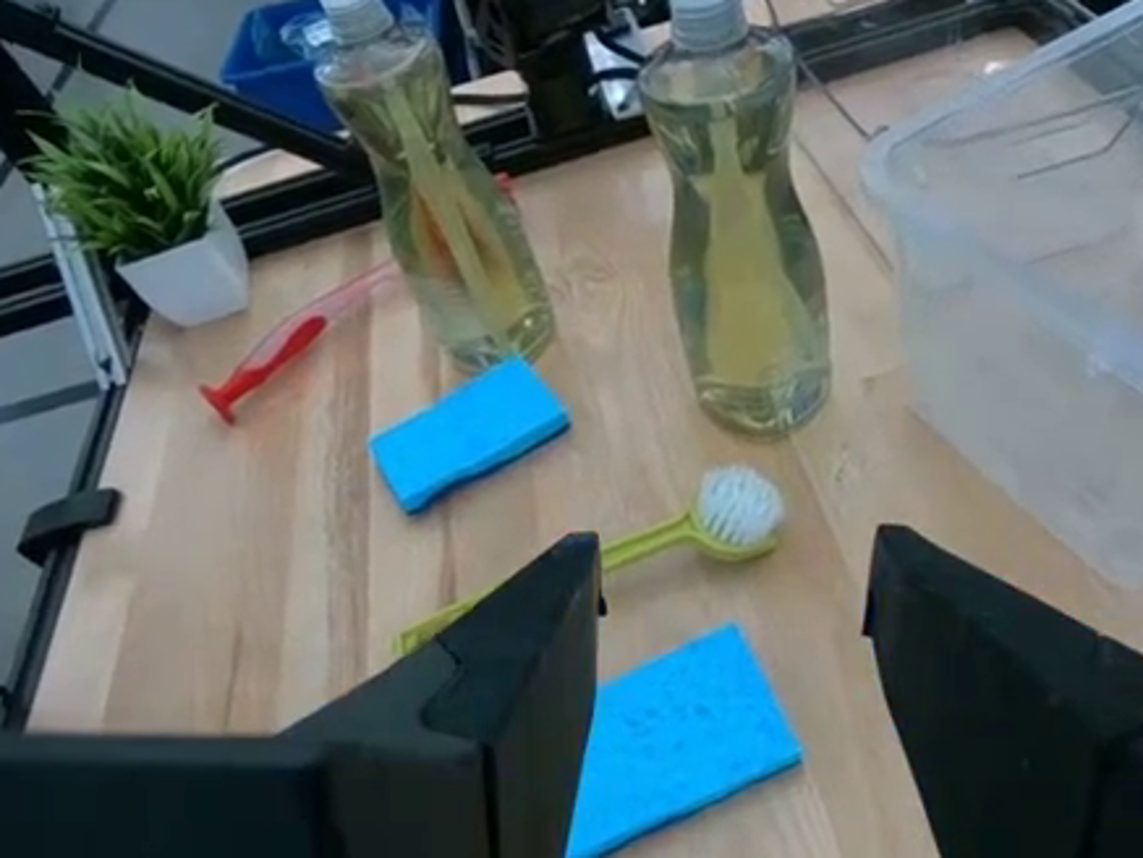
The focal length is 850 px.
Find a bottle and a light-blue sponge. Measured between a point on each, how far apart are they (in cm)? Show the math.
Bottle: pixel (720, 77), depth ≈ 31.4 cm
Light-blue sponge: pixel (689, 736), depth ≈ 33.9 cm
Offset across the image ≈ 25.6 cm
Depth offset = 33.9 - 31.4 = 2.5 cm
Straight-line distance = sqrt(offset across the image^2 + depth offset^2) = sqrt(25.6^2 + 2.5^2) = 25.7 cm
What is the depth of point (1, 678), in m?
0.445
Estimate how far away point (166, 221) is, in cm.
56.2
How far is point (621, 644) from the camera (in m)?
0.389
